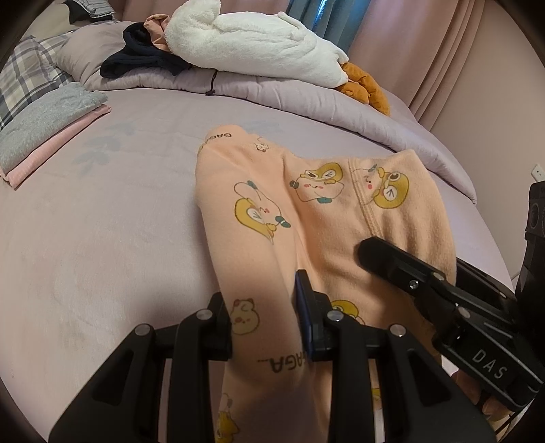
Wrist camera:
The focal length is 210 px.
Operator: What's the z-distance of the peach cartoon-print fleece pants at 273,211 from the camera? (in inches) Format: JSON
Robot: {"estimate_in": 5.2}
Operator: Along the optical axis, what's the offset from the surface at 210,206 to the surface at 434,141? (in inches) Format: JSON
Robot: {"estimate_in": 21.9}
Operator: Which is the far one, the lilac bed at 102,222 or the surface at 350,306? Format: JSON
Robot: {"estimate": "lilac bed at 102,222"}
Operator: Please report the distance between the lens and the surface at 135,239. (in inches) Format: JSON
Robot: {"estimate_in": 6.3}
Operator: Say how far the lilac bed at 102,222 is from the surface at 135,239. (in inches) Format: JSON
Robot: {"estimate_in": 1.9}
Operator: The surface at 295,185 and the surface at 131,173: which of them is farther from the lens? Format: JSON
Robot: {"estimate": "surface at 131,173"}
Operator: the depth at the surface at 335,265? (in inches) Format: JSON
Robot: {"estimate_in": 4.5}
